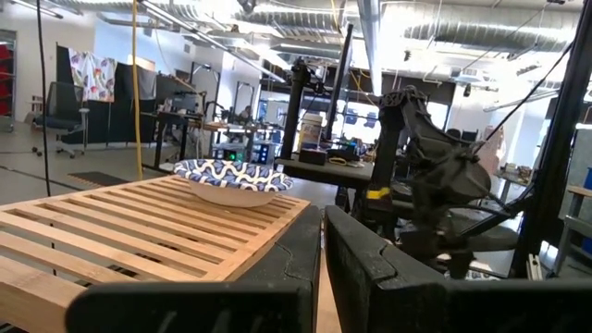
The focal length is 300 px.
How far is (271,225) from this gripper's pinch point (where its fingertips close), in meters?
0.292

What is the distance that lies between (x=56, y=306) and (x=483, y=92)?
543.3 centimetres

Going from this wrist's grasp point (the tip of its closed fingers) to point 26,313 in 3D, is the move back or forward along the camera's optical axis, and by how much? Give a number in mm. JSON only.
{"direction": "forward", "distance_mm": 83}

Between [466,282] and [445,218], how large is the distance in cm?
49.1

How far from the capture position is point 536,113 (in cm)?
399.5

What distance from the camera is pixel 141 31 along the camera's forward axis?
14.602 feet

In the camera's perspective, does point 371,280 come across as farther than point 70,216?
No

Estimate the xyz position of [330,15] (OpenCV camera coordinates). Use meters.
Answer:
(0.403, -1.929, 3.732)

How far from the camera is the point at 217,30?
14.986 feet

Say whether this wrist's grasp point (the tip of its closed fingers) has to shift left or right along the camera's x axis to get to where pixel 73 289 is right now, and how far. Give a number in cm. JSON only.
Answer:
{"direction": "left", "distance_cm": 16.2}

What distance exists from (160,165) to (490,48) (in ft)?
14.011

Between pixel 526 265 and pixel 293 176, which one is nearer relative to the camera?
pixel 526 265

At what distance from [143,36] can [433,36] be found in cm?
405.6

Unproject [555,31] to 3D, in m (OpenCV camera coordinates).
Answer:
(2.854, -1.526, 3.293)

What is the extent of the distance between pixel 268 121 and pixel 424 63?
8.519 feet

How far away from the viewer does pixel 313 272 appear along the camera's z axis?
6.0cm

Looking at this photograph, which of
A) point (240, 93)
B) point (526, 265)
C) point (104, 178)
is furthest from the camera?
point (240, 93)

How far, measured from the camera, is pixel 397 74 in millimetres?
4762

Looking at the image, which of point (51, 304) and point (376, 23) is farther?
point (376, 23)

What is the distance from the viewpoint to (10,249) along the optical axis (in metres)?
0.234

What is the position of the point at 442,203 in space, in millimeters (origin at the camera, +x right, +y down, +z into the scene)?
(221, 52, 458)

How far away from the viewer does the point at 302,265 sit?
63 millimetres

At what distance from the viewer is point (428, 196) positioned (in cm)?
46.9

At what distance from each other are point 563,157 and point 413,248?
1.563 ft

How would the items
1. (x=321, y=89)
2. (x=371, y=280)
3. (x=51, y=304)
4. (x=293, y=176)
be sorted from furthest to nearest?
(x=321, y=89)
(x=293, y=176)
(x=51, y=304)
(x=371, y=280)

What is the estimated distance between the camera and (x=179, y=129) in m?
3.791

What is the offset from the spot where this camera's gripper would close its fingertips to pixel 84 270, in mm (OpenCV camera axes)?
(-170, 56, 111)
